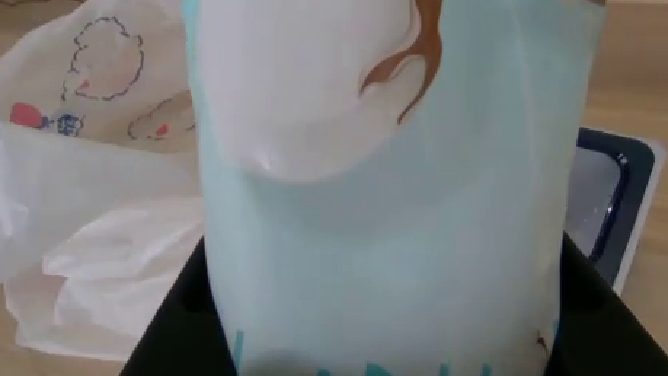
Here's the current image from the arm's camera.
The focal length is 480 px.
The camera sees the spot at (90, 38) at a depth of 0.392 meters.
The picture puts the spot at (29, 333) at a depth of 0.263 meters.
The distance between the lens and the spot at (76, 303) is 0.240 meters.
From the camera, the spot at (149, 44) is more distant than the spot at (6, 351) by 0.117 meters.
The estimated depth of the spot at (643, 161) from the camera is 0.204 meters.
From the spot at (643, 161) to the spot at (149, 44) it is 0.370 meters.
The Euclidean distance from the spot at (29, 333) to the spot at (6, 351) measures 0.043 meters.
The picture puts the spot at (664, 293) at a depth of 0.233 meters.
